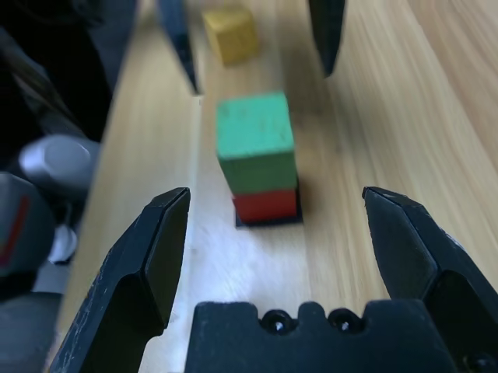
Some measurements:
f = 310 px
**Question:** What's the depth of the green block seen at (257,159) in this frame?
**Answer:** 16.3 centimeters

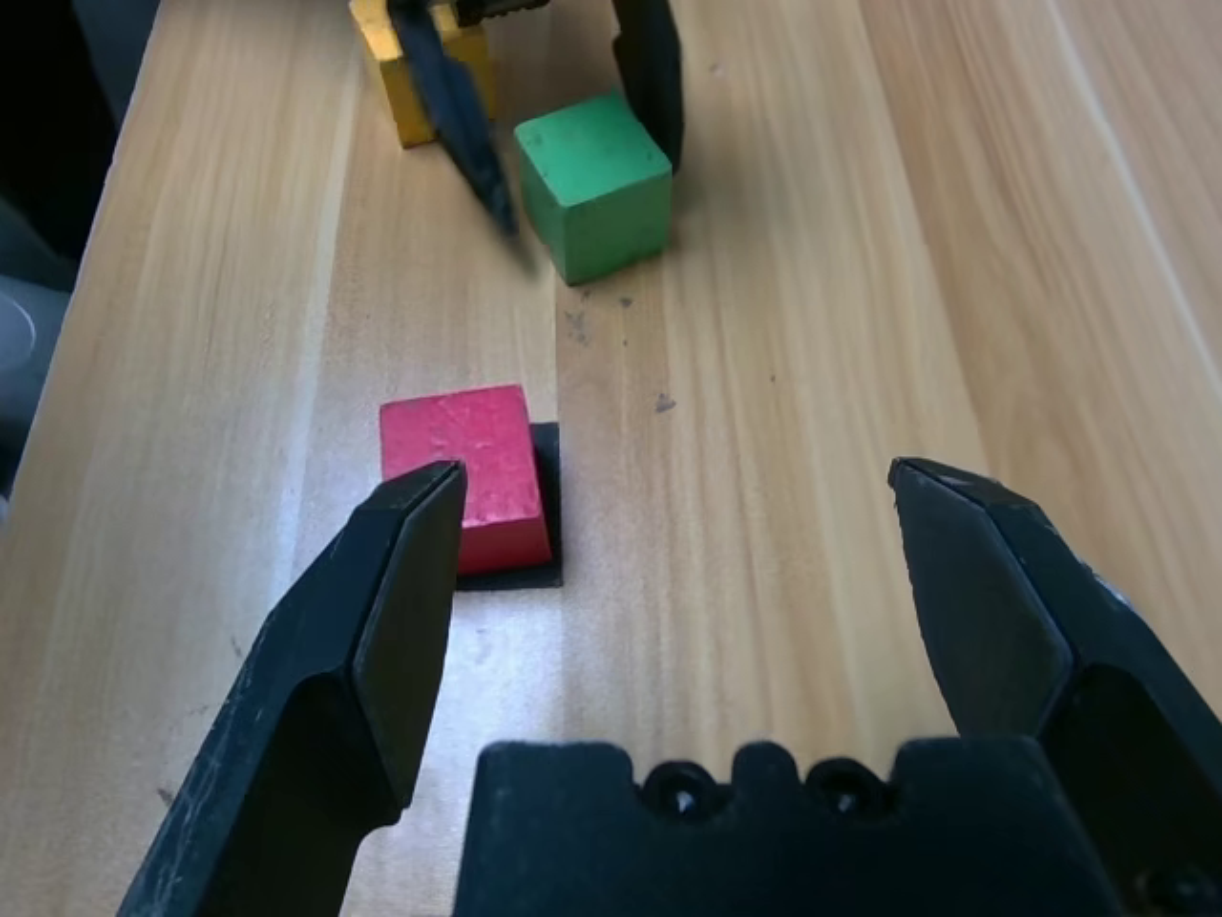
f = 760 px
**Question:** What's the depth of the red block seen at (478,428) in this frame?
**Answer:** 19.9 centimeters

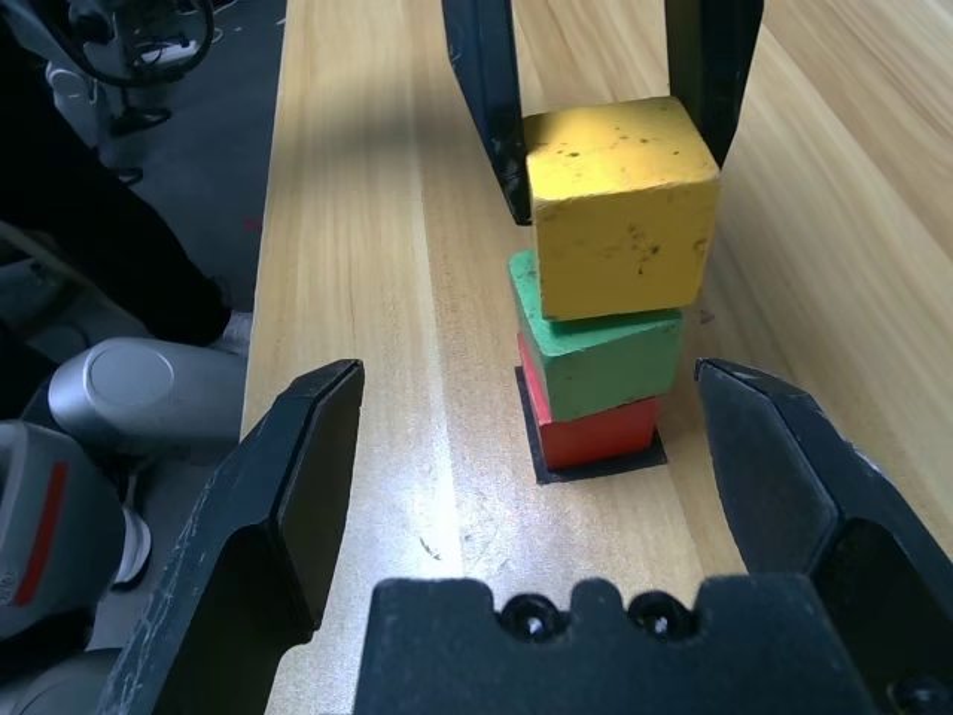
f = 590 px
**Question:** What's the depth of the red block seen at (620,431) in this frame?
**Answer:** 20.2 centimeters

